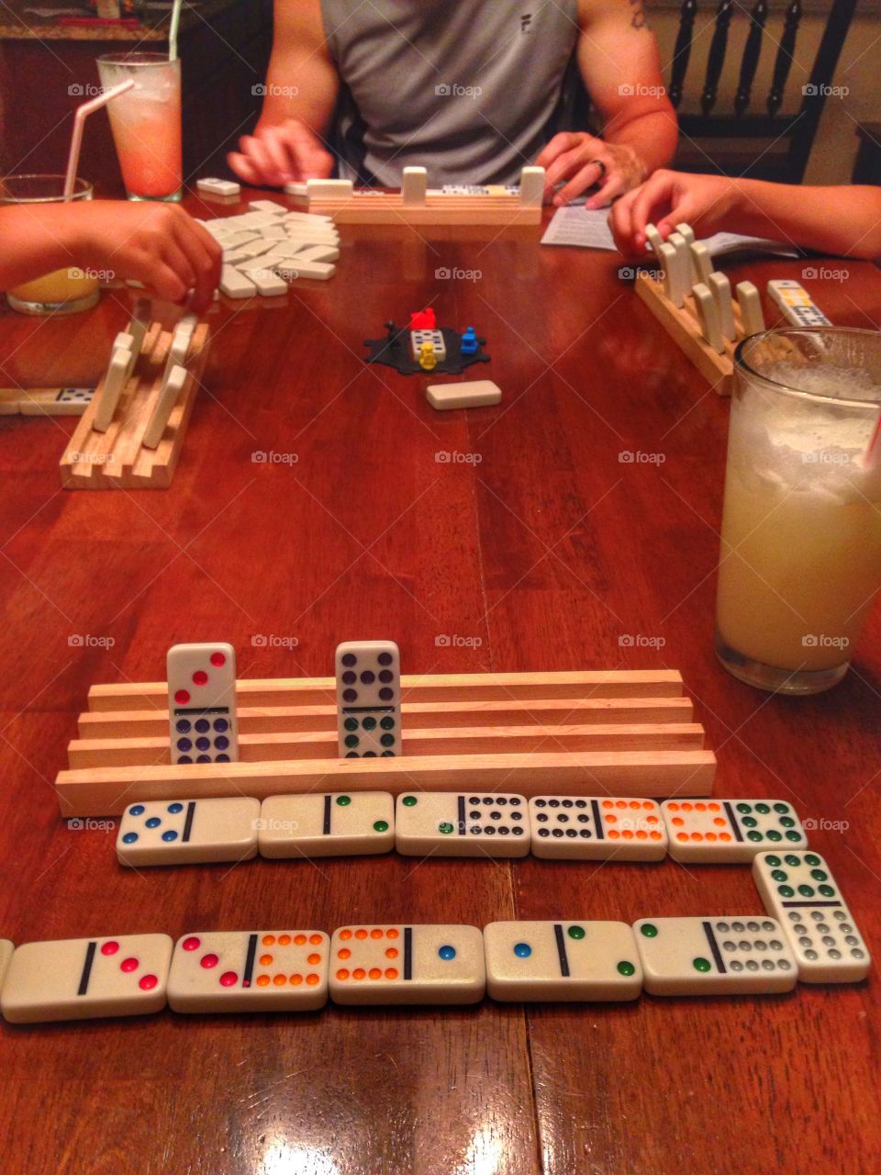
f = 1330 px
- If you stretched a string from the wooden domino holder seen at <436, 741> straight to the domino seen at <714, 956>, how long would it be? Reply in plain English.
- My estimate is 13.9 centimetres.
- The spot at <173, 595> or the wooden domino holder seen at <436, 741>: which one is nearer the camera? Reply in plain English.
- That's the wooden domino holder seen at <436, 741>.
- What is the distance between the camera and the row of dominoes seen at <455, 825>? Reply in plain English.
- Estimated at 51.9 centimetres.
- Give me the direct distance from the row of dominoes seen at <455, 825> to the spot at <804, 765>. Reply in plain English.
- About 14.9 centimetres, straight-line.
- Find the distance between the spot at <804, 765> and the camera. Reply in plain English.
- It's roughly 54.9 centimetres from the lens.
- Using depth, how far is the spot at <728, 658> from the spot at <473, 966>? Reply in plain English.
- Around 19.7 centimetres.
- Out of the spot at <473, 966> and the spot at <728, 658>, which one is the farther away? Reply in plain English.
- The spot at <728, 658> is the farther one.
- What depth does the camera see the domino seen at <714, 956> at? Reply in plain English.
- 47.8 centimetres from the camera.
